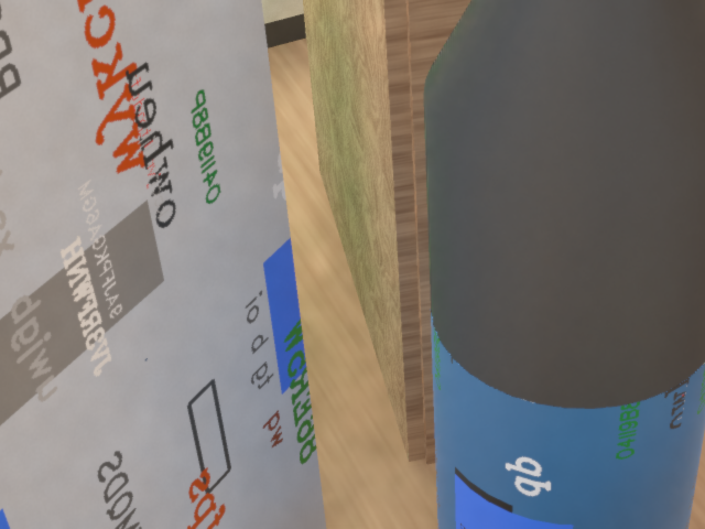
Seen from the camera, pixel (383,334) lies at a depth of 0.559 metres.
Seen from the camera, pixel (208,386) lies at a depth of 0.396 metres.
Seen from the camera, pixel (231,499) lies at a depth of 0.431 metres.
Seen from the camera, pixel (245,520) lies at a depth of 0.444 metres.
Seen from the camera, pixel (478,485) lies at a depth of 0.400 metres.
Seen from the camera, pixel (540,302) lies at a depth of 0.337 metres.
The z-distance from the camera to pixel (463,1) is 0.411 metres.
